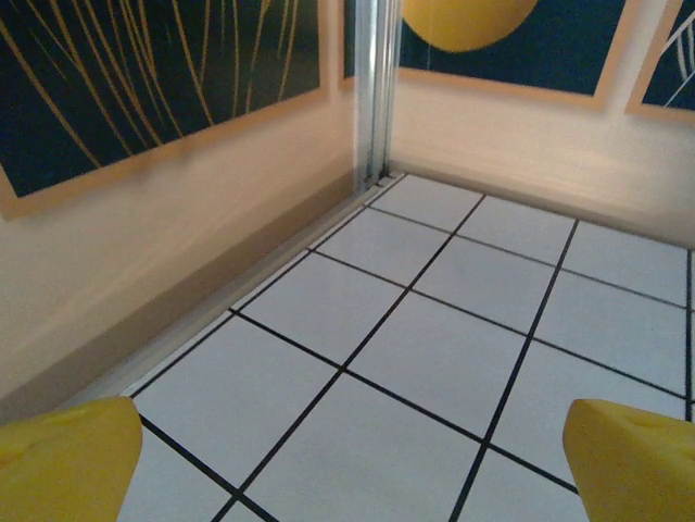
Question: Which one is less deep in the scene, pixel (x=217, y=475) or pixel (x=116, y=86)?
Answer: Pixel (x=217, y=475).

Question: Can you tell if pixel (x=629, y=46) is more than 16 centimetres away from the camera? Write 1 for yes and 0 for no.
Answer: 1

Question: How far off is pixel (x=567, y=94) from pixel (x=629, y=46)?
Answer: 6.1 centimetres.

